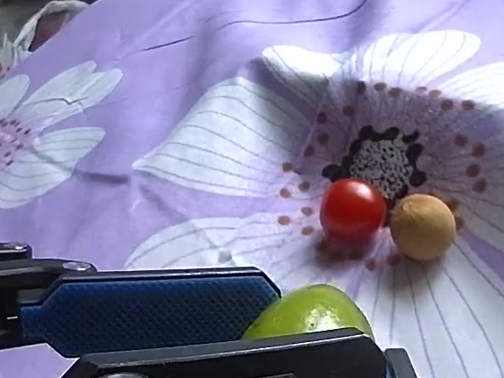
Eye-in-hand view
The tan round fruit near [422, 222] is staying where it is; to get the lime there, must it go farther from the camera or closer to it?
Farther

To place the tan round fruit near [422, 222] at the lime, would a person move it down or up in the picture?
Down

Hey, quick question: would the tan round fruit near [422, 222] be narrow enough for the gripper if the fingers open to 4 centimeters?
Yes

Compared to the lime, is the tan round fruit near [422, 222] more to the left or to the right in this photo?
Right

